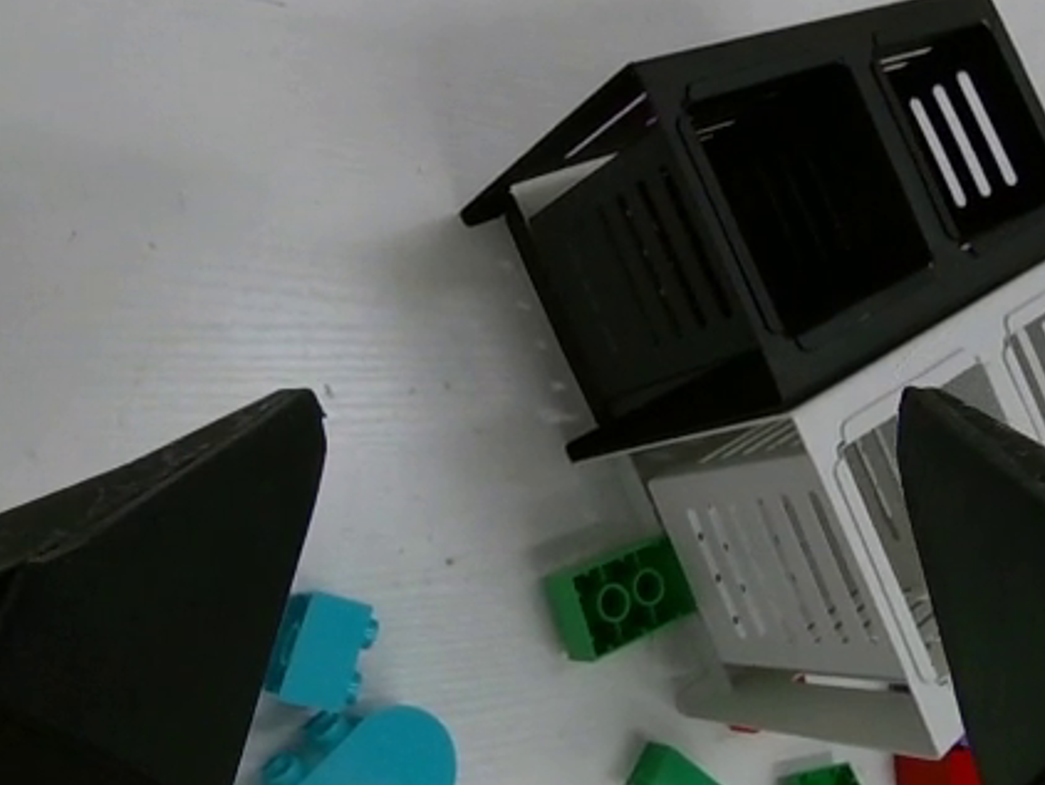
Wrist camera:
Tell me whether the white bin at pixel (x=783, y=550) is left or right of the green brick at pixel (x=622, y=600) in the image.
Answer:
right
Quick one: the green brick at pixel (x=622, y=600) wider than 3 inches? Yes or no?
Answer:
no
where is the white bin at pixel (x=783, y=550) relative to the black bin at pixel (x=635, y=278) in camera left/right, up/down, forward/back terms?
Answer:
1.9 inches to the right / 3.5 inches down / 0.4 inches back
